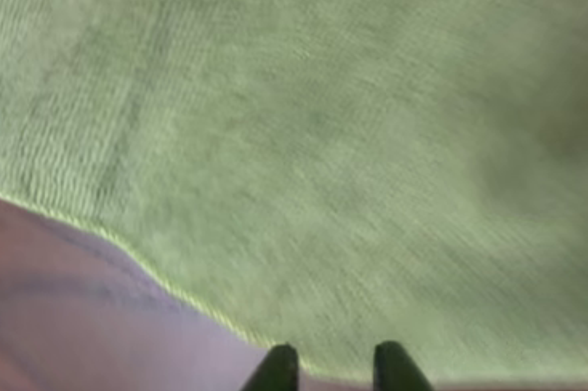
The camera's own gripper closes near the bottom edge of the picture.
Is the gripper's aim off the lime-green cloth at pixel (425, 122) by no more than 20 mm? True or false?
false

